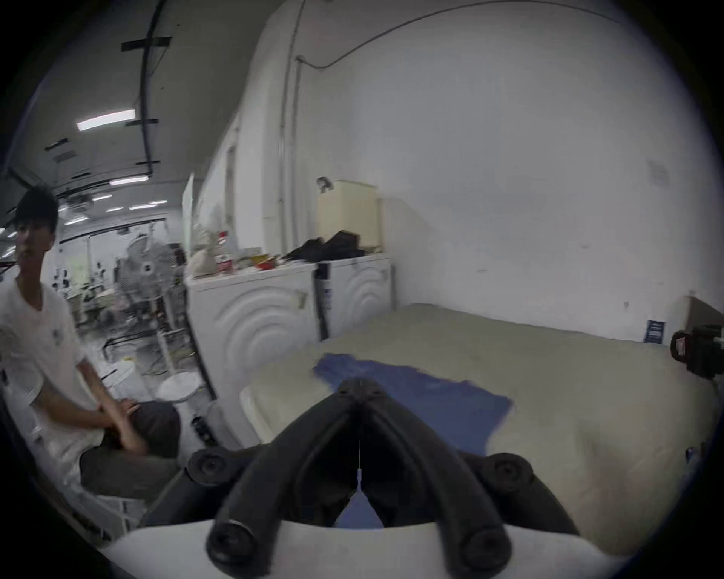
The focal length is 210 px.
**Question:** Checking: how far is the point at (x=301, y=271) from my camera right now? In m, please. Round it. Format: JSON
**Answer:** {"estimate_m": 0.91}

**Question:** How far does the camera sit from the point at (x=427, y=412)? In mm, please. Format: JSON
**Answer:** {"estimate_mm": 469}

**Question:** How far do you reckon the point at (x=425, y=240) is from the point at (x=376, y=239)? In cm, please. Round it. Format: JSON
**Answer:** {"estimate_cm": 35}

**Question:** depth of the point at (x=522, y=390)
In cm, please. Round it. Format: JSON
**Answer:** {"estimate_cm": 47}

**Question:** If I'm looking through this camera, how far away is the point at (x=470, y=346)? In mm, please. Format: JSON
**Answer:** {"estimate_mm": 779}

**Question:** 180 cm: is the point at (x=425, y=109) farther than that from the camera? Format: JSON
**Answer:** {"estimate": false}

